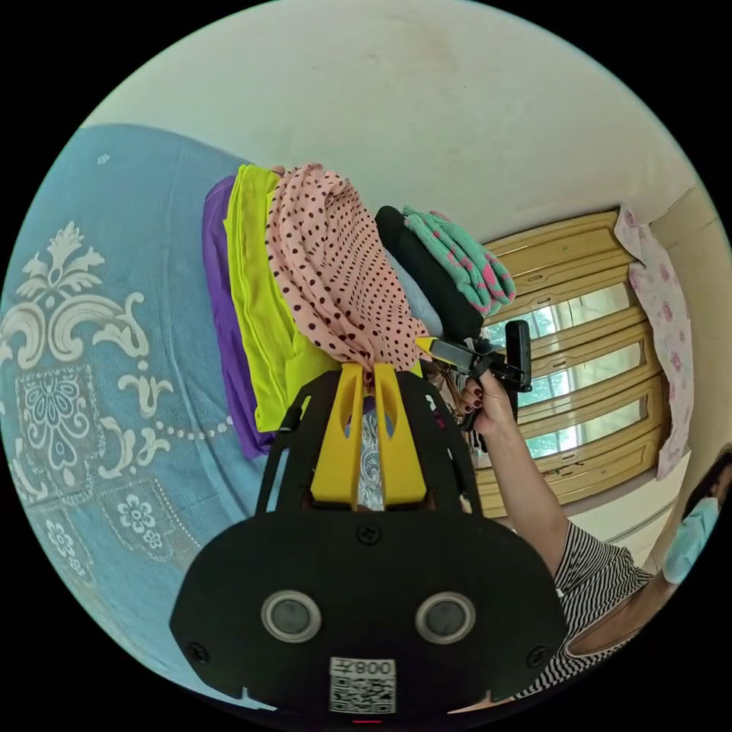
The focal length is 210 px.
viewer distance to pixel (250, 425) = 28.4 cm
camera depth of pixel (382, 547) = 4.4 cm
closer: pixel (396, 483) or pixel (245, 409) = pixel (396, 483)
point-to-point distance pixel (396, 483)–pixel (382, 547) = 2.4 cm
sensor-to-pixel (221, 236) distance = 25.6 cm
